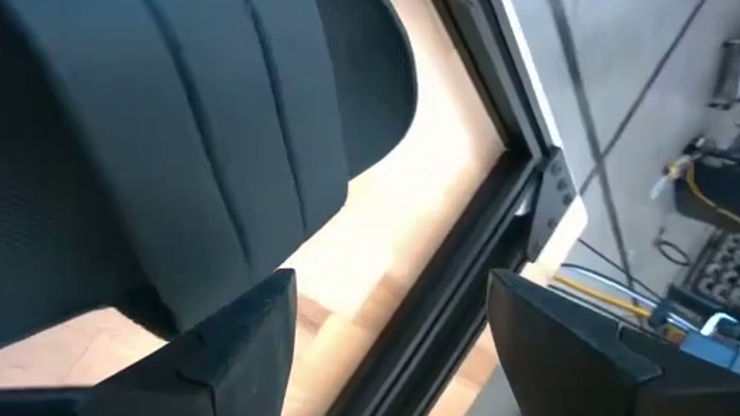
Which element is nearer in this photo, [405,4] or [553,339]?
[553,339]

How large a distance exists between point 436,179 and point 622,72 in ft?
8.035

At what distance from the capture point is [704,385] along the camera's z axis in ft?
0.194

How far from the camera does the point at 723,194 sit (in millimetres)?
3060

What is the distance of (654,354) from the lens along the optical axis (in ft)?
0.223

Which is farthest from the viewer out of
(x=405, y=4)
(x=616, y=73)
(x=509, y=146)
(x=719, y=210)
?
(x=719, y=210)

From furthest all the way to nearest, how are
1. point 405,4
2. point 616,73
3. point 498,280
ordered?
point 616,73 > point 405,4 > point 498,280

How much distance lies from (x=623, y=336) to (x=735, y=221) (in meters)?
3.776

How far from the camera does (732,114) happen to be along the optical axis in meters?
3.249

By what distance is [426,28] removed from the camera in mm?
211

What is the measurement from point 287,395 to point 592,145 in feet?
8.086

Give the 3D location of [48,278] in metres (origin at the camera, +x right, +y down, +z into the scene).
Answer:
(-0.087, 0.019, 0.121)

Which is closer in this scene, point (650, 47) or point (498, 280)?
point (498, 280)

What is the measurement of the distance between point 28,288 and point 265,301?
0.081 metres

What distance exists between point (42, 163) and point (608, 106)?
101.79 inches

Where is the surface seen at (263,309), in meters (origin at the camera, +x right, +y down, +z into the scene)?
(-0.018, 0.018, 0.078)

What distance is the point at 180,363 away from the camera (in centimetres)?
6.0

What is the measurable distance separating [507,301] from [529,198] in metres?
0.223

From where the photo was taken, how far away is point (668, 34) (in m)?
2.506

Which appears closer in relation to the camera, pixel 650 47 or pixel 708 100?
pixel 650 47

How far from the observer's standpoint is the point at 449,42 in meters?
0.222

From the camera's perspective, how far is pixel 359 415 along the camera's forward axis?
10.54 inches

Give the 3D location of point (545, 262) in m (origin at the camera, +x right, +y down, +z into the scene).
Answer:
(0.146, 0.045, 0.386)
